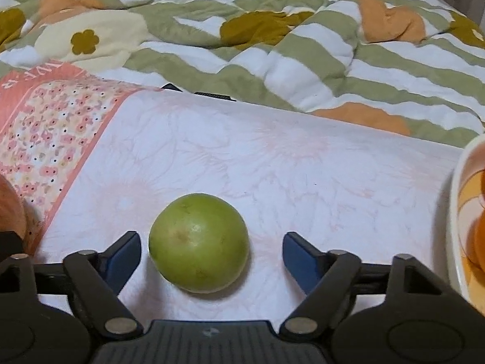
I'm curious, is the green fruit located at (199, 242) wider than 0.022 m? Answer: yes
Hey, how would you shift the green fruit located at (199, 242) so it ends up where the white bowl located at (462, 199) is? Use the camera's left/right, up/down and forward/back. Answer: 0.193 m right / 0.009 m up / 0.033 m forward
